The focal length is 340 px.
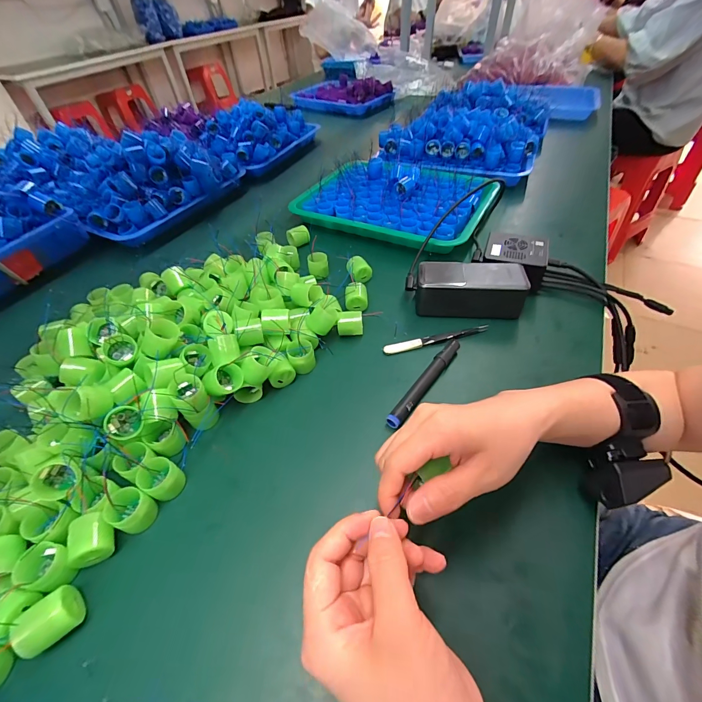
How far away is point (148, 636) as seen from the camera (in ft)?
0.774

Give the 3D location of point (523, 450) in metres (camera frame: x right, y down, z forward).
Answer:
(0.112, 0.065, 0.220)

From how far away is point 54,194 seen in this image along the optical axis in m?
0.650

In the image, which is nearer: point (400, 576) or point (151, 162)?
point (400, 576)

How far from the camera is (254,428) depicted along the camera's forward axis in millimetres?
343

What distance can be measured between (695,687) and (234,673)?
311 millimetres

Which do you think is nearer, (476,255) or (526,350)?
(526,350)

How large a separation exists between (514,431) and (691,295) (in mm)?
2217

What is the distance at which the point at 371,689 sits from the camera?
5.75 inches

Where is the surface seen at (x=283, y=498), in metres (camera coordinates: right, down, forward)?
(-0.061, 0.134, 0.306)

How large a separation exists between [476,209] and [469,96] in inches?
19.79

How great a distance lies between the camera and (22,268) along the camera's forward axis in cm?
52.0

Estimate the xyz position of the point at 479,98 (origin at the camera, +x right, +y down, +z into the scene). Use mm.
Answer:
(324, -637, 851)

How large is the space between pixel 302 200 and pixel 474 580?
0.592 meters

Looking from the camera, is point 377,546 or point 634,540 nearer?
point 377,546

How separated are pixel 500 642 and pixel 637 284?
85.44 inches

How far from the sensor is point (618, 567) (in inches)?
13.17

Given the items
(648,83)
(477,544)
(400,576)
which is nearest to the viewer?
(400,576)

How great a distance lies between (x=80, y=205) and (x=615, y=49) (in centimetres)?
207.3

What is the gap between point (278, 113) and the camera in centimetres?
85.2

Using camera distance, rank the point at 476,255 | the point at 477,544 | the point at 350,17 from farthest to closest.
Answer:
the point at 350,17
the point at 476,255
the point at 477,544

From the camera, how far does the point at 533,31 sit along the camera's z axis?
4.571 ft

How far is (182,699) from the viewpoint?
211mm
